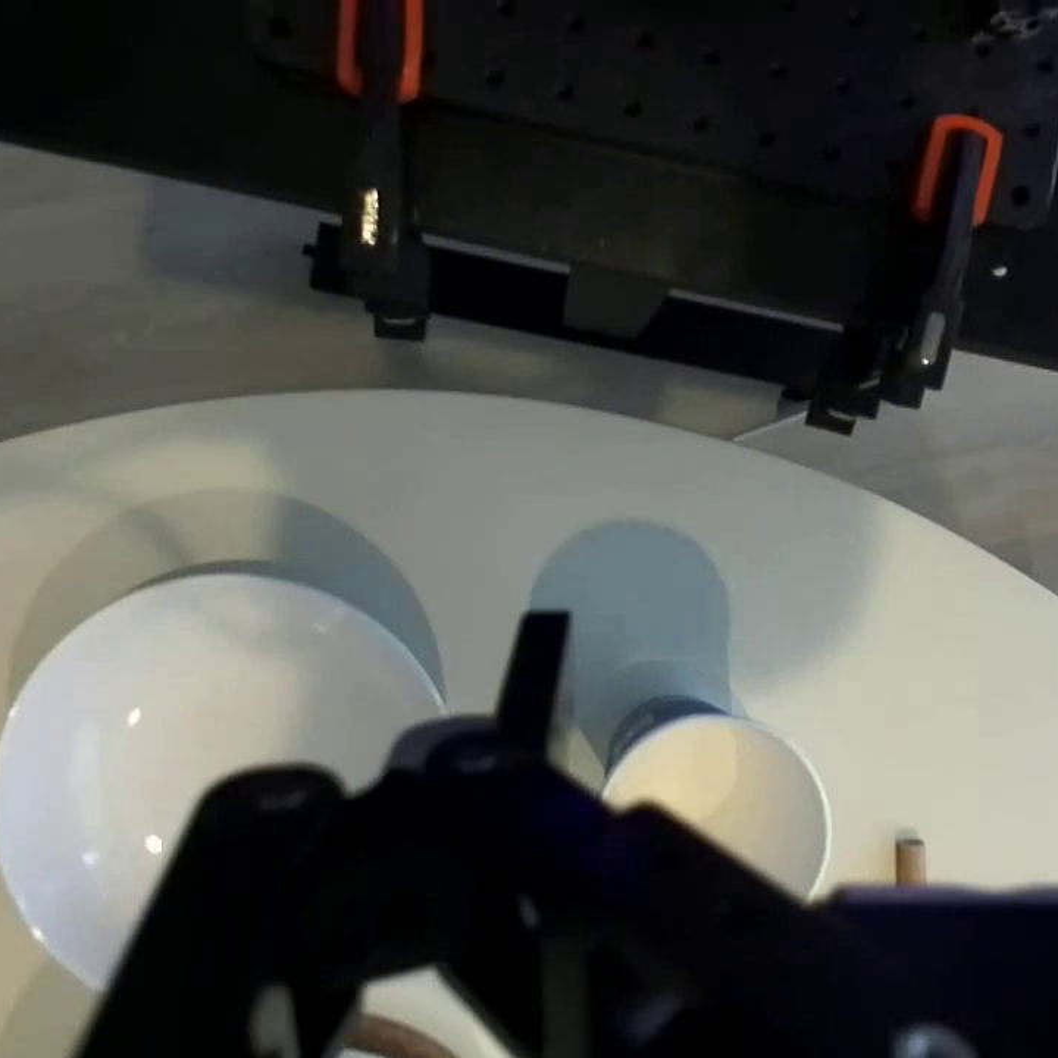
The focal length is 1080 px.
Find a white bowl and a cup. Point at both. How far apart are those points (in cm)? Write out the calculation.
White bowl: pixel (228, 673), depth ≈ 46.5 cm
Cup: pixel (704, 766), depth ≈ 50.4 cm
Gap in the image plane ≈ 21.2 cm
Depth gap = 50.4 - 46.5 = 3.9 cm
Total distance = √(gap in the image plane² + depth gap²) = √(21.2² + 3.9²) = 21.6 cm
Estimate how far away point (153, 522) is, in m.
0.467
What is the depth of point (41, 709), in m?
0.429
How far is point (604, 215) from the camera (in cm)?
41.8
